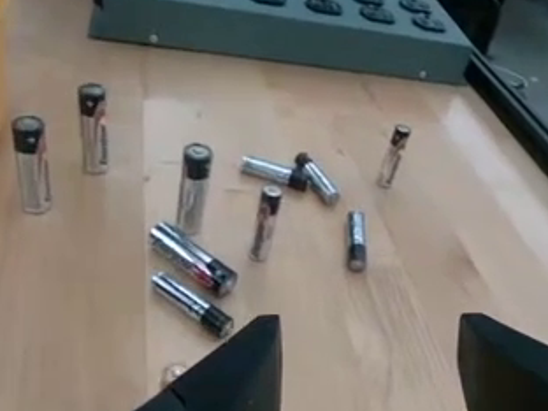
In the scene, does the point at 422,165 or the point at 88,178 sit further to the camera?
the point at 422,165

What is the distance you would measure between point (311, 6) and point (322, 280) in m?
0.283

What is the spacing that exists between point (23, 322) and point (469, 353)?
0.205 m

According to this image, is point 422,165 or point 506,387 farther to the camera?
point 422,165

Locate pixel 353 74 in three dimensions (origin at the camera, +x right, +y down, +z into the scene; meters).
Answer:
(0.071, -0.114, 0.505)

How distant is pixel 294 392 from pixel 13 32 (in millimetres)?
357

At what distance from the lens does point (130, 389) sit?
0.229 meters

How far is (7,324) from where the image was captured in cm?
24.3

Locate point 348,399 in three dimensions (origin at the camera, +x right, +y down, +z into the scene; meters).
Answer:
(0.033, 0.084, 0.241)

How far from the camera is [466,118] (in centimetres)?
48.2

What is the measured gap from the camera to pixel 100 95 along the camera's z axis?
307 mm

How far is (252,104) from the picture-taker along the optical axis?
430mm

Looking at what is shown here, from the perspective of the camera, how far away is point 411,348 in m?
0.270

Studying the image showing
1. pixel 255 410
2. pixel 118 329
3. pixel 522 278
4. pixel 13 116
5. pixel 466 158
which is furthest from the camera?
pixel 466 158

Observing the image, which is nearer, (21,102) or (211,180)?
(211,180)

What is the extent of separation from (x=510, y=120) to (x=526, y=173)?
0.071 m

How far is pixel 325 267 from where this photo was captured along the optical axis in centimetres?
30.5

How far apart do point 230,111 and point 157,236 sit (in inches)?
6.06

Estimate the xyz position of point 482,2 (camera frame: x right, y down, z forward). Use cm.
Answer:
(23.0, -22.3, 62.5)

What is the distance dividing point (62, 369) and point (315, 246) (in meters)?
0.145

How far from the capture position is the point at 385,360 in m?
0.262

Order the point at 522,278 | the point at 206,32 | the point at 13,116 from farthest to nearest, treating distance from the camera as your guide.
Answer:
1. the point at 206,32
2. the point at 13,116
3. the point at 522,278

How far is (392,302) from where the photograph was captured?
0.292 metres
